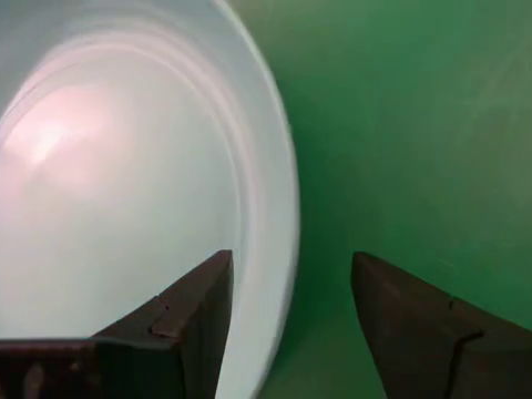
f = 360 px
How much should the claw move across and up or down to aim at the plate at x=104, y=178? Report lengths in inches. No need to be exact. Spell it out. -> four inches to the left, then zero inches up
